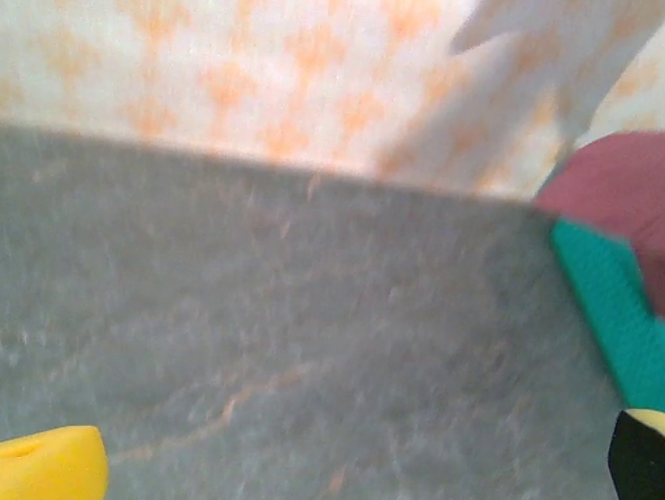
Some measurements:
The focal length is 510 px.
Q: Which is further off, the surface at x=151, y=283 or the surface at x=560, y=337?
A: The surface at x=560, y=337
Q: What's the depth of the surface at x=81, y=189 in this frame (centimeters)?
A: 50.6 cm
Q: Could you estimate how far the surface at x=396, y=490 is from the camera (centimeters)?
A: 46.0 cm
Q: What is the depth value of the surface at x=39, y=291 (centimeters)?
A: 44.4 cm
